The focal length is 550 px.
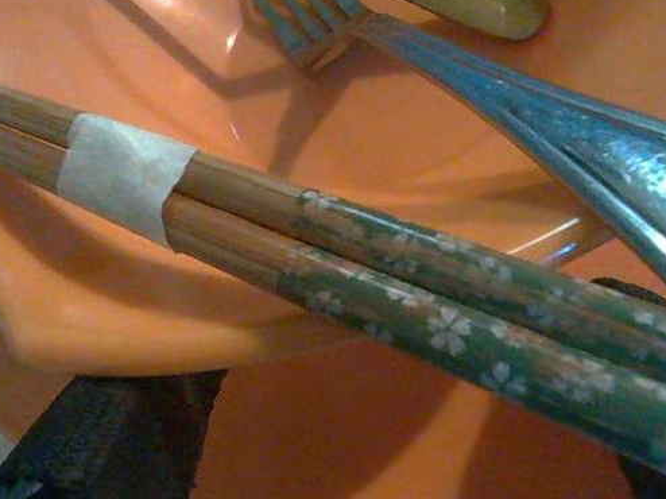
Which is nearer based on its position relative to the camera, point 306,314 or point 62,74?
point 306,314

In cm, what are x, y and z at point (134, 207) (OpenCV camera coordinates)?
(-2.4, -0.5, 6.7)

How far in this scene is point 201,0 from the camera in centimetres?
14.5

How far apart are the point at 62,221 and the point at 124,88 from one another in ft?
0.185

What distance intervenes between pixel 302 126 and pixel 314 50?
20 millimetres

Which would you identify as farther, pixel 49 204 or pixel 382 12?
pixel 382 12

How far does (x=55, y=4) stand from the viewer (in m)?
0.123

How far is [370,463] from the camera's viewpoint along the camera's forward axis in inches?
3.77

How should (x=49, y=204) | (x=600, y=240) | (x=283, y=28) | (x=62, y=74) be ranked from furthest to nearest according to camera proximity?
1. (x=283, y=28)
2. (x=62, y=74)
3. (x=49, y=204)
4. (x=600, y=240)

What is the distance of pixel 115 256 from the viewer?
0.079 meters

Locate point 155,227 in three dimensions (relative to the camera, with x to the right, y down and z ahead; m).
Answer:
(-0.021, -0.003, 0.066)

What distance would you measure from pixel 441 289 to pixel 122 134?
1.75 inches

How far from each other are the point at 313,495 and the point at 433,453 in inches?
0.88

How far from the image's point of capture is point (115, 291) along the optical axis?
7.3 cm

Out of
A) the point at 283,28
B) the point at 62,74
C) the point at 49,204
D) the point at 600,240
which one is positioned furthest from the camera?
the point at 283,28

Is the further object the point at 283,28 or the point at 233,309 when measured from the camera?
the point at 283,28

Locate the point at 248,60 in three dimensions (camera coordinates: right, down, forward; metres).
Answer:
(-0.022, -0.050, 0.145)

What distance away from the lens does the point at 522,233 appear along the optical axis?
6.2 cm

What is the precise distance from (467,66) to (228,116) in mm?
85

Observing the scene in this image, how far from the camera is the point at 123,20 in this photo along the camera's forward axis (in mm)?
135

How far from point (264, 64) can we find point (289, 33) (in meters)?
0.010

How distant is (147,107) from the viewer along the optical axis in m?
0.130

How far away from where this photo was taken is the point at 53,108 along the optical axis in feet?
0.247
